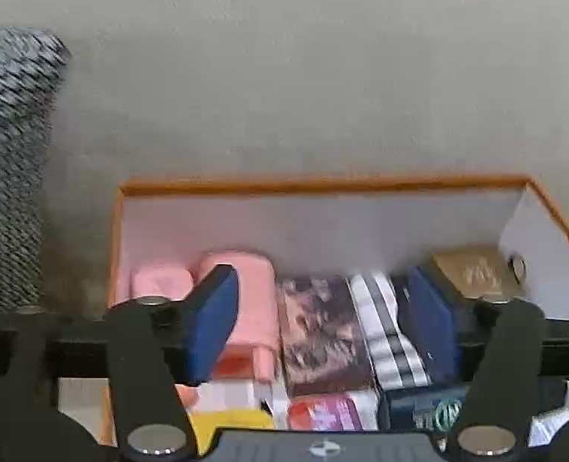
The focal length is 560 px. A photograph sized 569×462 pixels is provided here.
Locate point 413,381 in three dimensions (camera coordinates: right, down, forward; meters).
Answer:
(0.082, 0.100, 0.353)

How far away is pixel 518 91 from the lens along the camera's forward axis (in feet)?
1.227

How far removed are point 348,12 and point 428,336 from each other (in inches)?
10.53

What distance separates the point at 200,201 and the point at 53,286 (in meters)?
0.134

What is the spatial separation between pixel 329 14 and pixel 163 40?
0.340 feet

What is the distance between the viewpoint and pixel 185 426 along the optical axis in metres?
0.069

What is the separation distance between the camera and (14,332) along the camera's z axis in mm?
88

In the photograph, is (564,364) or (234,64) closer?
(564,364)

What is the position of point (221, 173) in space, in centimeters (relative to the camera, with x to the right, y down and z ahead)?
(-4.0, -3.6, 35.9)

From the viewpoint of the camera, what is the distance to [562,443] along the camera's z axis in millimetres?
59

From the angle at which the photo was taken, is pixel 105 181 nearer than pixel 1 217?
No

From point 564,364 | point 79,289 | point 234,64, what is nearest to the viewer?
point 564,364

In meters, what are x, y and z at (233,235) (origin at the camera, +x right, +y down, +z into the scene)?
(-0.033, 0.003, 0.369)

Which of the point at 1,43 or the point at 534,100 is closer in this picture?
the point at 1,43

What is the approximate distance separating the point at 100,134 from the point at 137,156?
2.7 centimetres

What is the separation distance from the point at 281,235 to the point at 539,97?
0.214m

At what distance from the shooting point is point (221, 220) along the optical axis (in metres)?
0.360

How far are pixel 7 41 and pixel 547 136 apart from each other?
0.370 meters

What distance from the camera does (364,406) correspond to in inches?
13.97

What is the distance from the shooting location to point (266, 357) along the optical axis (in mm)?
339

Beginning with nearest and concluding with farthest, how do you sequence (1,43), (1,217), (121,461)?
(121,461) → (1,43) → (1,217)

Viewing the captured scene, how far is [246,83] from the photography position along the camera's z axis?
33.7 cm

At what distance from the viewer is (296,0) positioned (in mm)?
323
